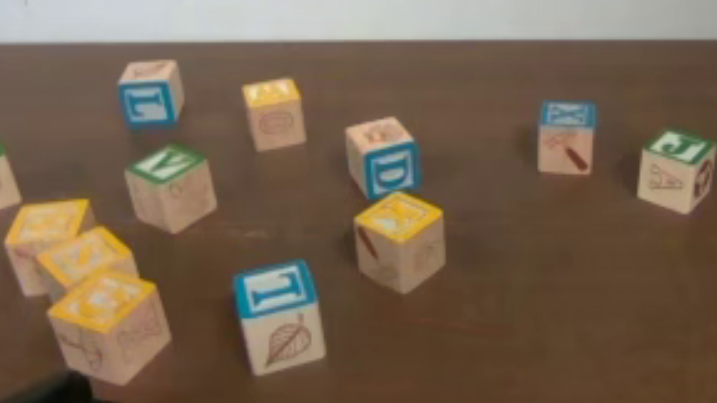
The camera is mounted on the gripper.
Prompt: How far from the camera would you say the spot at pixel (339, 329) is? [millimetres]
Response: It's about 363 millimetres away.

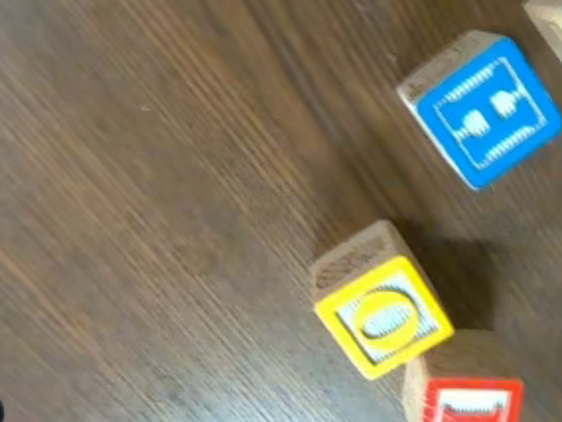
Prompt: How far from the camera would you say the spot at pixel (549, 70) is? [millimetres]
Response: It's about 188 millimetres away.

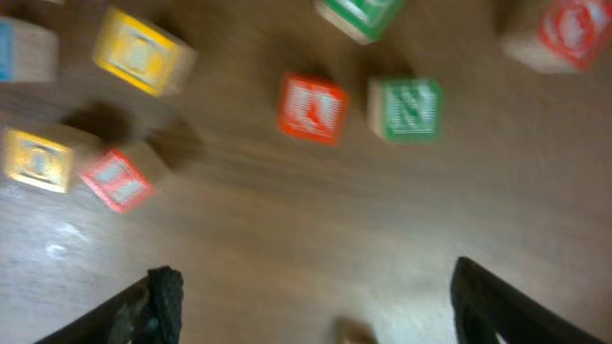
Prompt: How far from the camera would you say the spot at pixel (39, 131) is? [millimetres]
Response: It's about 178 millimetres away.

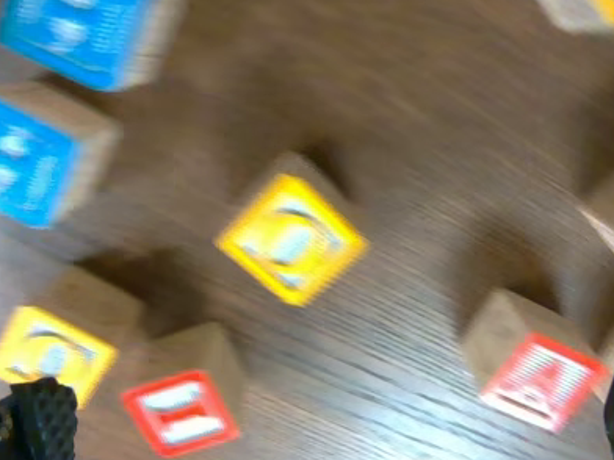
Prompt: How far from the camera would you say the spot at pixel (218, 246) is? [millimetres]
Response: It's about 181 millimetres away.

